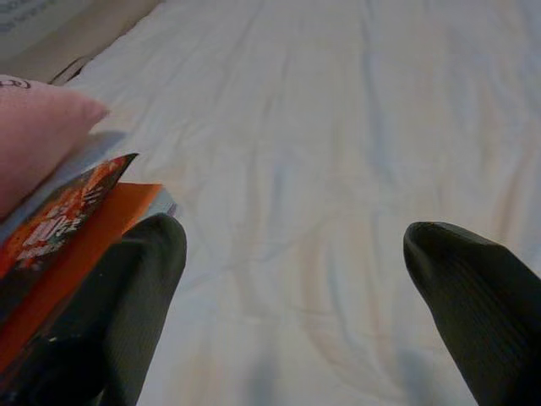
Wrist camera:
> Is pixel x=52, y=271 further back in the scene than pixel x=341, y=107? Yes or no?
No
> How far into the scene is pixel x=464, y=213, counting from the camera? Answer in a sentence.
Its depth is about 23.3 cm.
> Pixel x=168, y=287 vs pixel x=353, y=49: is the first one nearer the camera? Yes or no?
Yes
